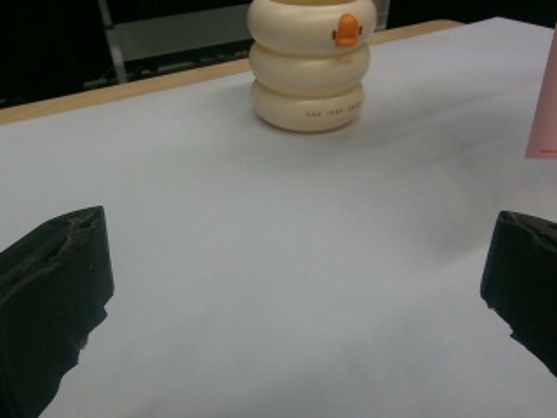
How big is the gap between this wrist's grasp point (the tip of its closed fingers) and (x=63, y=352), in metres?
0.07

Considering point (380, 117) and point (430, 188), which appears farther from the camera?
point (380, 117)

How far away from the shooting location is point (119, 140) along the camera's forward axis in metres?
0.32

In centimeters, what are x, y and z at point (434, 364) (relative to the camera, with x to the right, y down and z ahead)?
(6.9, 6.9, 17.1)

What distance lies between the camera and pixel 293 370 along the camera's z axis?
0.549 feet

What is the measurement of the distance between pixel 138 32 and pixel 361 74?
4.958ft

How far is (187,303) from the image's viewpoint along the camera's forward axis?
0.19 meters

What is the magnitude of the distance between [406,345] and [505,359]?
4.3cm

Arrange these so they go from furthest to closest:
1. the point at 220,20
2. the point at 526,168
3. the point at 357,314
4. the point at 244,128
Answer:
1. the point at 220,20
2. the point at 244,128
3. the point at 526,168
4. the point at 357,314

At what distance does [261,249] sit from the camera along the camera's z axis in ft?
0.73

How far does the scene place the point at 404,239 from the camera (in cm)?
23.1

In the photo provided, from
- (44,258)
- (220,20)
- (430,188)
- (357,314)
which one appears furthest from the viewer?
(220,20)

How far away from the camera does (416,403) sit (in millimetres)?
158

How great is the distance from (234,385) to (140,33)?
1684 millimetres

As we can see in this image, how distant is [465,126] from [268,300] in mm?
253

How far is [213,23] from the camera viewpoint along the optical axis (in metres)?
1.60

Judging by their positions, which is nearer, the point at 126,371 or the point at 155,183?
the point at 126,371

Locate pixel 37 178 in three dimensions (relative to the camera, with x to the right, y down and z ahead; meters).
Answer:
(-0.183, -0.023, 0.278)

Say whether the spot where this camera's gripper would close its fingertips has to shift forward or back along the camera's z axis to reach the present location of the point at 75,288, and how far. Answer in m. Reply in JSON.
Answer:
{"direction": "back", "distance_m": 0.045}

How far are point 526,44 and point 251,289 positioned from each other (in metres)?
0.53

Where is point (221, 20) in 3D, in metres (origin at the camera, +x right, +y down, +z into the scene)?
(-0.245, -0.812, 1.610)

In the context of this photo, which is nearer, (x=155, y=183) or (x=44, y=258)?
(x=44, y=258)

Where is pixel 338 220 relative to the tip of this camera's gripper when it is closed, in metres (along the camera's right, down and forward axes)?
(0.034, 0.000, 0.131)

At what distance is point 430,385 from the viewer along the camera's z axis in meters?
0.16

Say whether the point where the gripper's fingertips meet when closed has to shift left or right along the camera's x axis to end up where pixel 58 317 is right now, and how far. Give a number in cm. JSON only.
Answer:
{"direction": "left", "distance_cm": 4.3}

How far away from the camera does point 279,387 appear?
161 mm

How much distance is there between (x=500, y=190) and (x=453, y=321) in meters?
0.13
